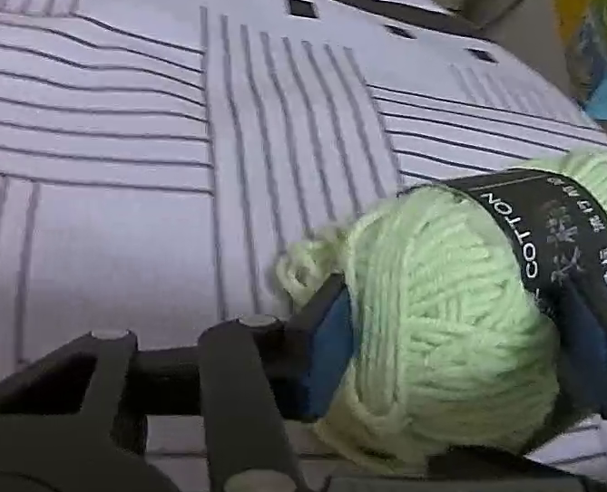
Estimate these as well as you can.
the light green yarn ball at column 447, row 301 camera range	0.137 metres.
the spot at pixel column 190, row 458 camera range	0.163 metres.
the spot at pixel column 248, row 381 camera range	0.093 metres.
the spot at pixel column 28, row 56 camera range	0.225 metres.
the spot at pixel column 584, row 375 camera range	0.119 metres.
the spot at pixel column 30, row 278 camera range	0.177 metres.
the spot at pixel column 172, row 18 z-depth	0.265 metres.
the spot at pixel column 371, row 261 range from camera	0.141 metres.
